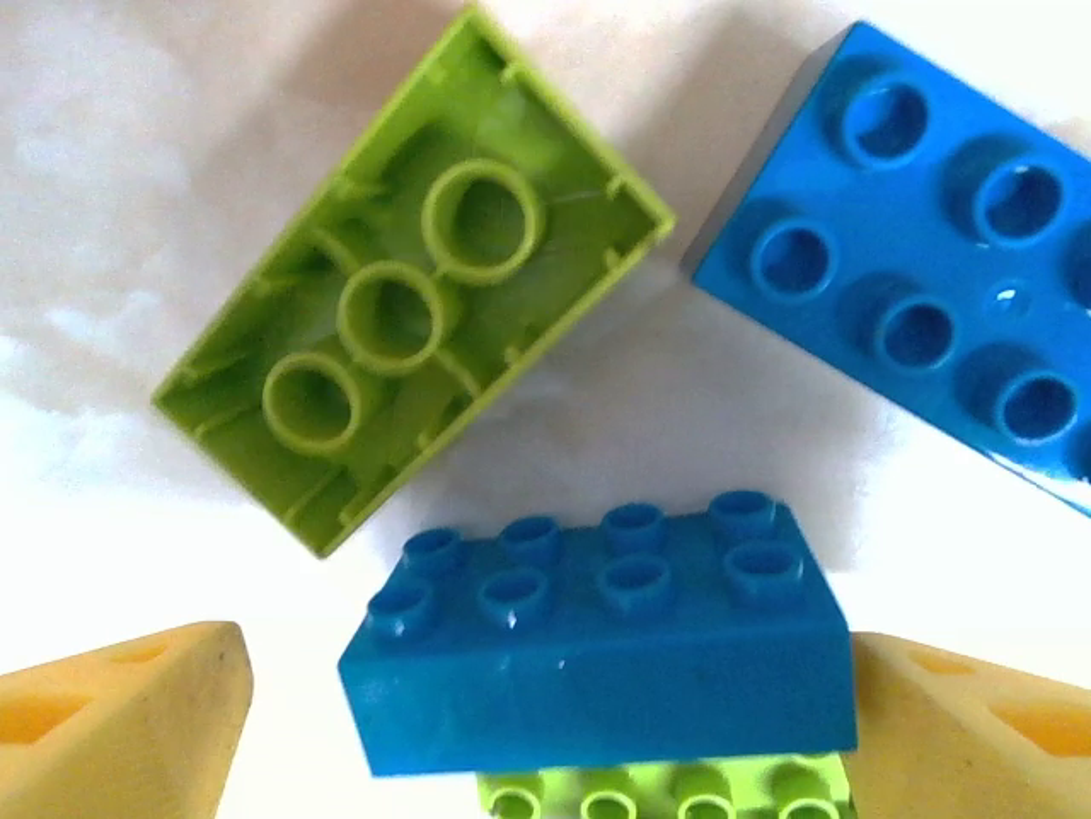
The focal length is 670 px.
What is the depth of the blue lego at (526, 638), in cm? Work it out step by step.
True size ~ 6.1 cm
Edge pixels: (347, 650), (843, 617)
Apparent size = sqrt((843 - 347)**2 + (650 - 617)**2) = 497 px
Distance from the camera = focal length * true size / apparent size = 670 * 6.1 / 497 = 8.2 cm
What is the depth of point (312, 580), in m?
0.12
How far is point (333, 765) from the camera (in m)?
0.13
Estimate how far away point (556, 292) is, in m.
0.09
